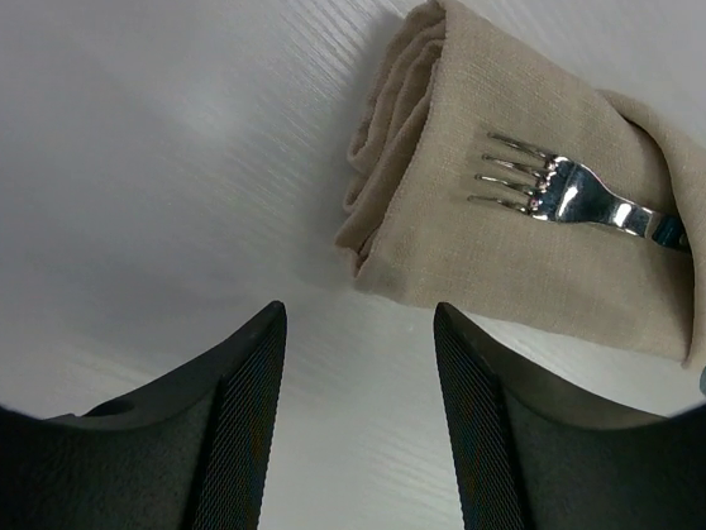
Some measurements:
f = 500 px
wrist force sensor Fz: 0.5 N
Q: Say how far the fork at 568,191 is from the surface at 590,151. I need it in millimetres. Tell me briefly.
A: About 16 mm.
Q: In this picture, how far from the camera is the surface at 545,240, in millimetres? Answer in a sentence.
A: The surface at 545,240 sits about 181 mm away.
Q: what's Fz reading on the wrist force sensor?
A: Fz is reading 0.5 N.
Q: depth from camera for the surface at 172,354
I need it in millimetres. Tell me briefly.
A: Roughly 156 mm.
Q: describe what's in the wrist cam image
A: A metal fork with a dark handle is partly tucked into a folded beige cloth on a pale surface, with two dark gripper fingers at the bottom of the view.
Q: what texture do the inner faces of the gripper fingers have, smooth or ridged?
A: Ridged
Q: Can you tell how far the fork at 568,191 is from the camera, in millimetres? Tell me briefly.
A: Somewhere near 176 mm.
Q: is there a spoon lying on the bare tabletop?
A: No, there's no spoon in view.
